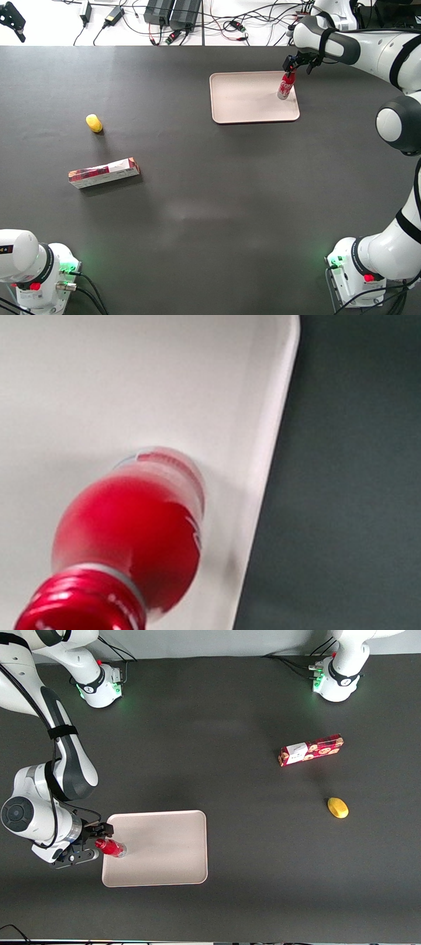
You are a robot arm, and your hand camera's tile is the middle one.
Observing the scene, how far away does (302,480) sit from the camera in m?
0.305

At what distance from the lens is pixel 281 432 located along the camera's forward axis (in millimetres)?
300

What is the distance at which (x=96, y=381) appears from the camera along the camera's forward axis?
0.293m

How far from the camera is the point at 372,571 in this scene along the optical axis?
0.313m

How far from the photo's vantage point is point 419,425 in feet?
0.992

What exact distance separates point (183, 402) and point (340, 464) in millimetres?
92

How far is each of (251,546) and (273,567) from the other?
0.061 feet

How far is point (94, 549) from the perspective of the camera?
0.518 feet

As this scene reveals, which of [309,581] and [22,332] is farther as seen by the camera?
[309,581]

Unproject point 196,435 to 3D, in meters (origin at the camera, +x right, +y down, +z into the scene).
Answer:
(-0.008, -0.020, 0.299)

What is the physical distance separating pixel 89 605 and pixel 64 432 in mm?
188

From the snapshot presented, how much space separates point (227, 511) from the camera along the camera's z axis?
30.5 centimetres

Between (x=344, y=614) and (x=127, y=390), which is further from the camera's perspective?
(x=344, y=614)

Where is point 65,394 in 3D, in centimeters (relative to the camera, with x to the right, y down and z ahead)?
(-8.0, -4.3, 29.4)

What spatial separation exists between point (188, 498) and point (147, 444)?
0.092 meters

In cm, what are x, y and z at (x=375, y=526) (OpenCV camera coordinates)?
(9.2, 3.0, 31.0)

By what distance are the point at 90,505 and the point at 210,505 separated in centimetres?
13.2

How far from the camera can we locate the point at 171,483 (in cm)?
21.0

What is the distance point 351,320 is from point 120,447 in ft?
0.464

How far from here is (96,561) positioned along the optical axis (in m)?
0.153
